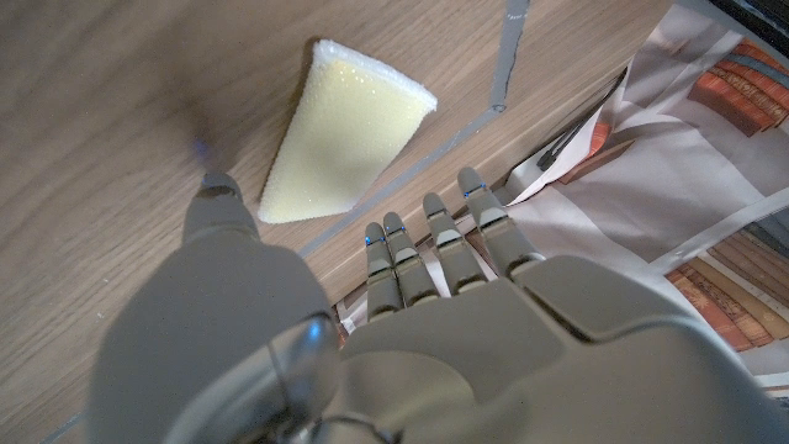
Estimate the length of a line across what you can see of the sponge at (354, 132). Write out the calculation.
True span ≈ 9.7 cm
Endpoints: (326, 214), (380, 62)
Span in pixels = sqrt((380 - 326)^2 + (214 - 62)^2) = 161 px
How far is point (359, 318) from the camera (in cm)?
48.9
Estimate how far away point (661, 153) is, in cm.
40.6
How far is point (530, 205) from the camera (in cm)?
42.8
